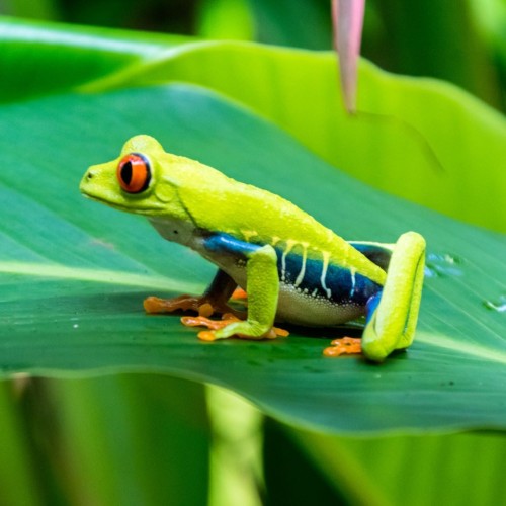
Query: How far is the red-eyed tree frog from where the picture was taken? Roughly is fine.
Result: 8 inches
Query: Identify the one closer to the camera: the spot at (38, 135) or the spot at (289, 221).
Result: The spot at (289, 221)
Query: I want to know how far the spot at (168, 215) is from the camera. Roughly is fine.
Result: 8 inches
